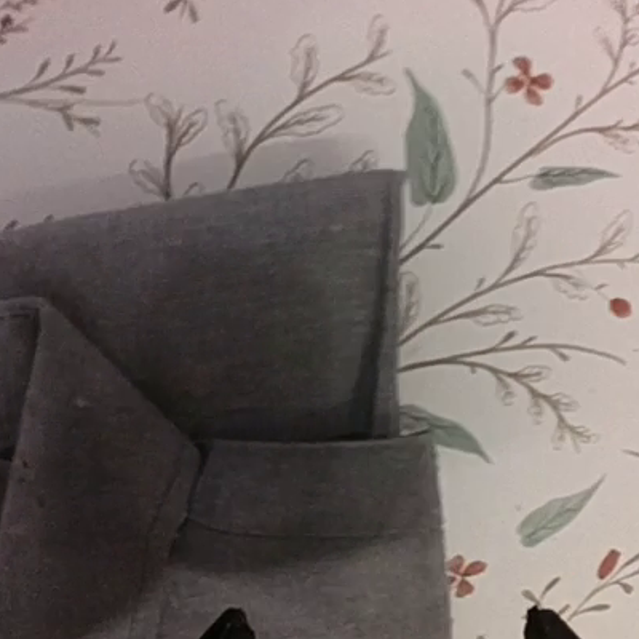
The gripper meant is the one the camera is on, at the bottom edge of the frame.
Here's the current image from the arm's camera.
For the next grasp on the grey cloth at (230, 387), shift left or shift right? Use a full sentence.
Aligning the TCP with the grey cloth at (230, 387) requires a shift to the left.

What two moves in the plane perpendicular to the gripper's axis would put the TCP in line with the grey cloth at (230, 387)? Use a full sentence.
The alignment correction needed for the grey cloth at (230, 387) in the gripper's frame is 35 mm left and 32 mm up.

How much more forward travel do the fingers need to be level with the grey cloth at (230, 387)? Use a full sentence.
Moving straight along its axis, the tool tip reaches the level of the grey cloth at (230, 387) after 40 mm.

